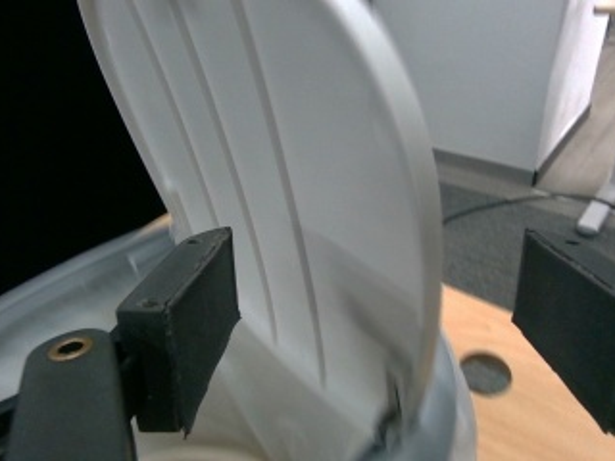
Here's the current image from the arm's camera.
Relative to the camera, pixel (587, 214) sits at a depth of 1.423 metres.
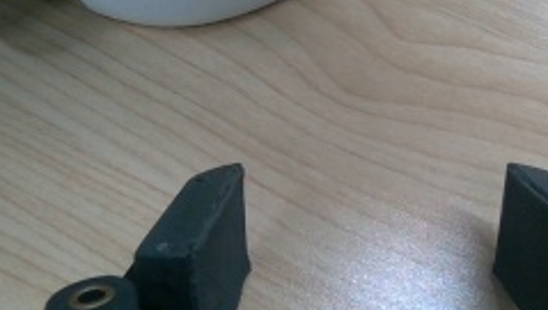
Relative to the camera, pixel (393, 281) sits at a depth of 0.103 metres.
